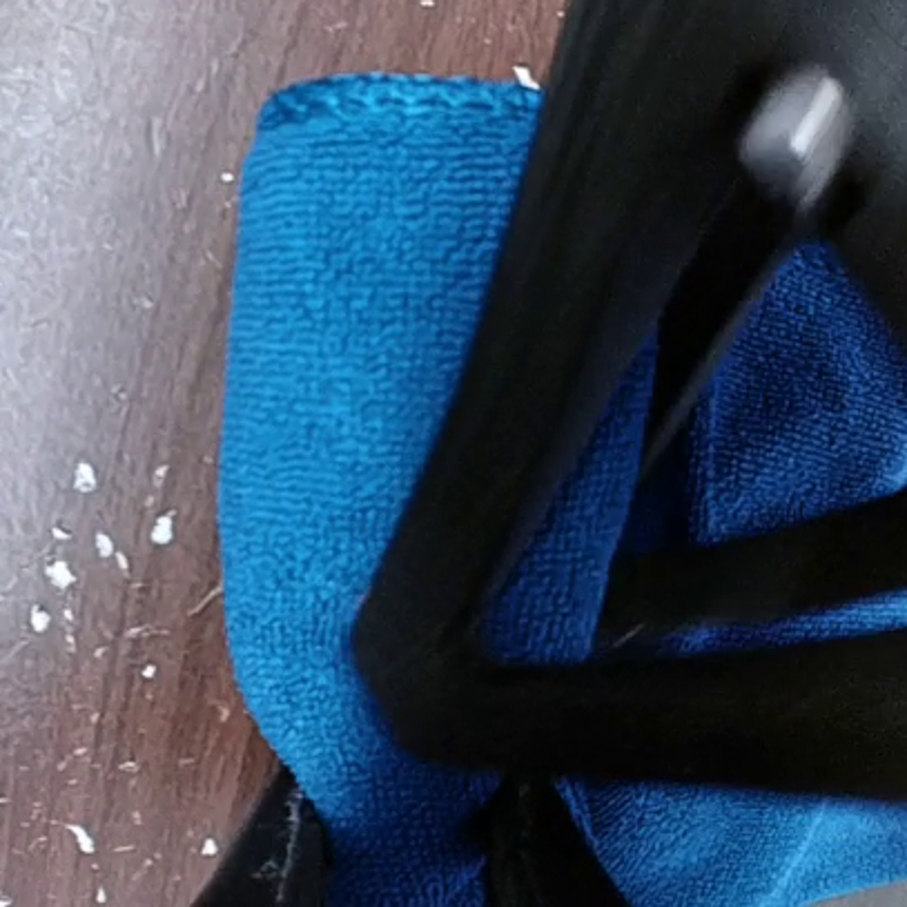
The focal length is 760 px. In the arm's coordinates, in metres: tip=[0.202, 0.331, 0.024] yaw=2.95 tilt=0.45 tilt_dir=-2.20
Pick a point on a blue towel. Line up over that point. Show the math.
Blue towel: pixel (377, 192)
Going straight down, the gripper lands at: (408, 772)
Offset right in the image ≈ -0.007 m
Offset up in the image ≈ 0.070 m
Image right, in the arm's axes = (cos(yaw), sin(yaw)) = (cos(2.95), sin(2.95)) = (-0.982, 0.190)
Image up, in the arm's axes = (-sin(yaw), cos(yaw)) = (-0.190, -0.982)
Move = offset right · image right + offset up · image up = -0.007 · (-0.982, 0.190) + 0.070 · (-0.190, -0.982) = (-0.006, -0.070) m
Goal = tip + move = (0.202, 0.331) + (-0.006, -0.070) = (0.196, 0.261) m
Length of the move = √((-0.006)² + (-0.070)²) = 0.070 m
Lined up before the move (within 0.02 m)? 0.070 ≥ 0.02, so no
